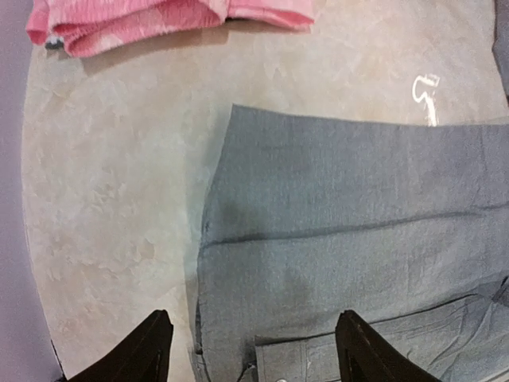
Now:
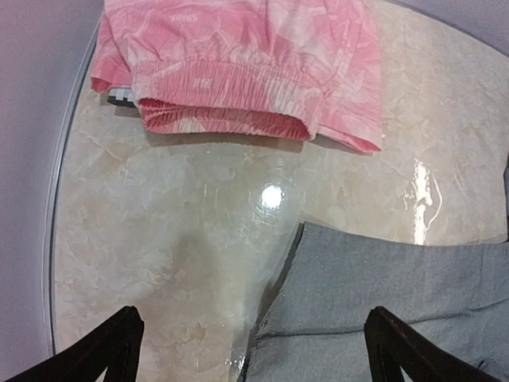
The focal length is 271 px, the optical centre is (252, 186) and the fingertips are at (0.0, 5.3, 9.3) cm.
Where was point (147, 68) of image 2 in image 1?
[59, 1]
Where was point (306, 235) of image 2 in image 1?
[236, 119]
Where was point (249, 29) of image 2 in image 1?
out of view
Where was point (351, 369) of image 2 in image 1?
[332, 286]
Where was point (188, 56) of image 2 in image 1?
out of view
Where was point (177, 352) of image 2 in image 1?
[133, 275]
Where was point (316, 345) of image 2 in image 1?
[274, 253]
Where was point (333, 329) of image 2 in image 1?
[296, 232]
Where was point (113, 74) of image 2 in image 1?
[45, 23]
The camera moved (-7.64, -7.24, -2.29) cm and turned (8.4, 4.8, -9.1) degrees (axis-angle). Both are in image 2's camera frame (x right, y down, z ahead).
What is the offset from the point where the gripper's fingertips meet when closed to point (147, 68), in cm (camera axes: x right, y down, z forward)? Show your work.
Match in image 1: (59, 1)
Lens distortion: too large to triangulate
Depth by eye ~ 19.9 cm
Right of the camera ~ -8.7 cm
Down from the camera ~ -9.9 cm
From the fingertips = (right, down, depth) - fingertips = (-8.7, -9.9, 19.9) - (0.0, 5.3, 9.3) = (-8.7, -15.2, 10.6) cm
Would the fingertips close on that exact spot? no
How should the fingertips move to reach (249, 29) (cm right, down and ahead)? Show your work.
Match in image 1: out of view, so can't triangulate
Depth by eye ~ 20.9 cm
Right of the camera ~ -0.3 cm
Down from the camera ~ -13.7 cm
From the fingertips = (right, down, depth) - fingertips = (-0.3, -13.7, 20.9) - (0.0, 5.3, 9.3) = (-0.3, -19.0, 11.6) cm
Would the fingertips close on that exact spot? no
